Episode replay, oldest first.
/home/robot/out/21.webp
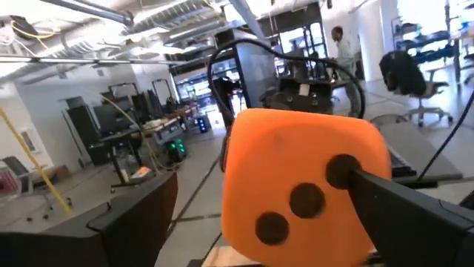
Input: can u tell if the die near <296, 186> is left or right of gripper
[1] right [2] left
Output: 1
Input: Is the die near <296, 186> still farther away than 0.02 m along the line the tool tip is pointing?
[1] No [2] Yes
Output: 1
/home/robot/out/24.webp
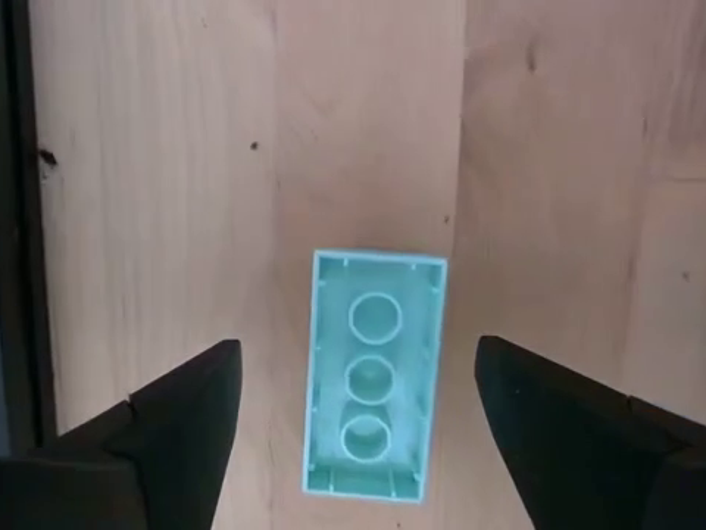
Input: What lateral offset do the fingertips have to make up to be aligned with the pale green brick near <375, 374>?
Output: 0.005 m right
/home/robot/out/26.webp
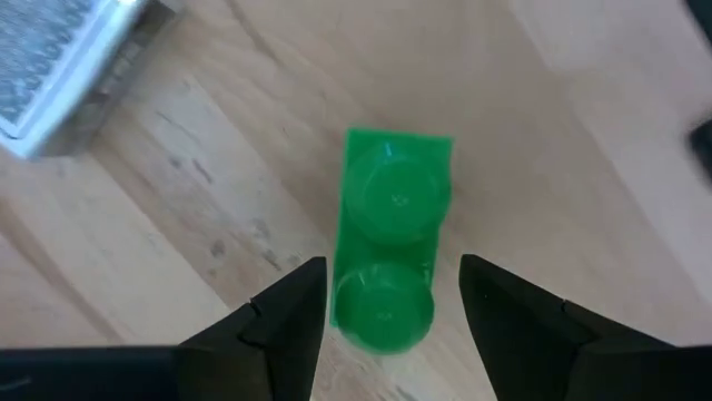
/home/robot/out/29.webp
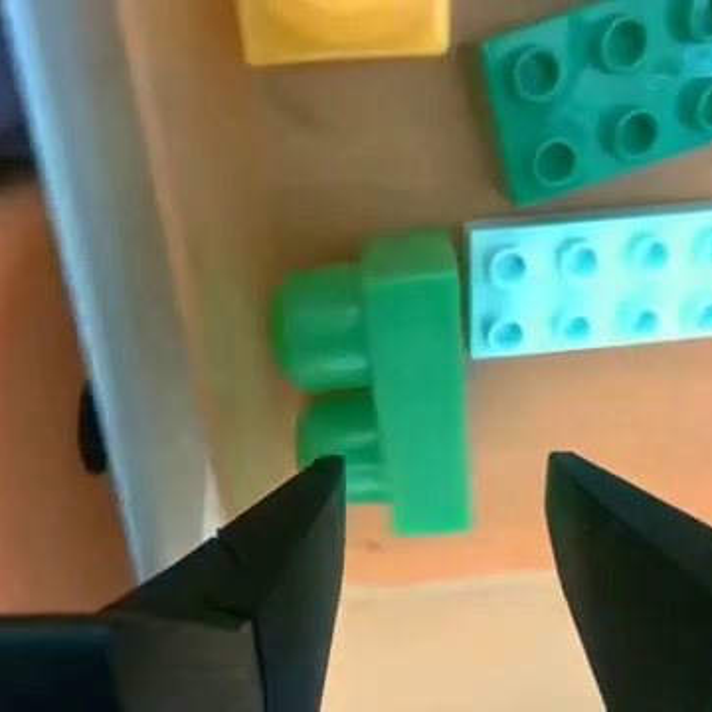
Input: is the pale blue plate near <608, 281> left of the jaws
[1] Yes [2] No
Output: 2
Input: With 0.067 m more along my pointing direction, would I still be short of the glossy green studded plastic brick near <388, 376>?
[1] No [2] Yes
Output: 1
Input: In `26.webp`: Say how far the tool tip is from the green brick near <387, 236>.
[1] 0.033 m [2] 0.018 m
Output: 2
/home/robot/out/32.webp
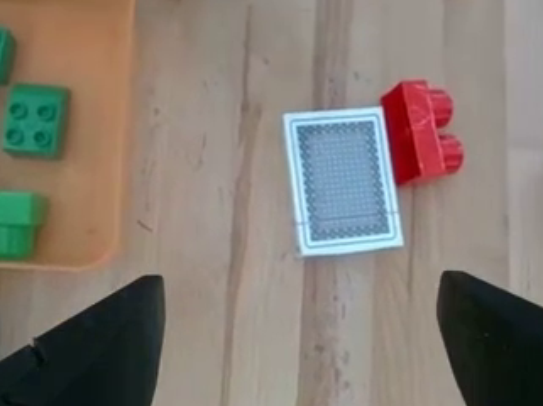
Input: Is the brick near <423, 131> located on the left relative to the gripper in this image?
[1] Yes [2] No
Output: 2
